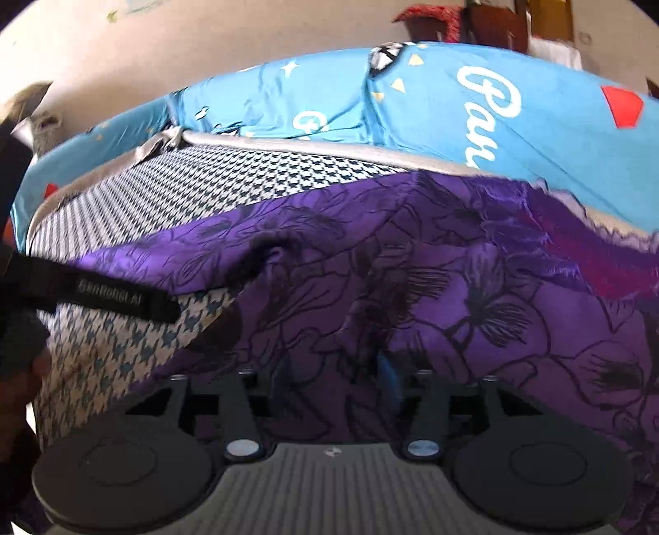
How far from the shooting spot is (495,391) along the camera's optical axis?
75 millimetres

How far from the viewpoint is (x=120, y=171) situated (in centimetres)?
64.0

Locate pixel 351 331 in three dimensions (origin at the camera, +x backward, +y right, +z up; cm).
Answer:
(-18.1, 1.2, -2.7)

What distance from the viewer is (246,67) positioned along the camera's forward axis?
1.113 meters

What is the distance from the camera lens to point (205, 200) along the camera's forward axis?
0.389 m

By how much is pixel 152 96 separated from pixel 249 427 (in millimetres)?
1464

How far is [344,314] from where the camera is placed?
19.2 cm

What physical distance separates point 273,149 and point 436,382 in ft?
1.686

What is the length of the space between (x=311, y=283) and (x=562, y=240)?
8.37 inches

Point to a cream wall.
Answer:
(205,41)

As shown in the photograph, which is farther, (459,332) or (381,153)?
(381,153)

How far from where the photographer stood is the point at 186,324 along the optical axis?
0.216m

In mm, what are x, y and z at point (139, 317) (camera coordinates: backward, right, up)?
(-140, -103, -17)

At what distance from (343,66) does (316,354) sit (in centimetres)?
43.3

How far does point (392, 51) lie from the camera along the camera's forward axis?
0.337 m

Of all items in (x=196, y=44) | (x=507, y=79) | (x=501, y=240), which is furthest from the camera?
(x=196, y=44)

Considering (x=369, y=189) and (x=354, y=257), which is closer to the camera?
(x=354, y=257)

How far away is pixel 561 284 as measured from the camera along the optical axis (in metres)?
0.173
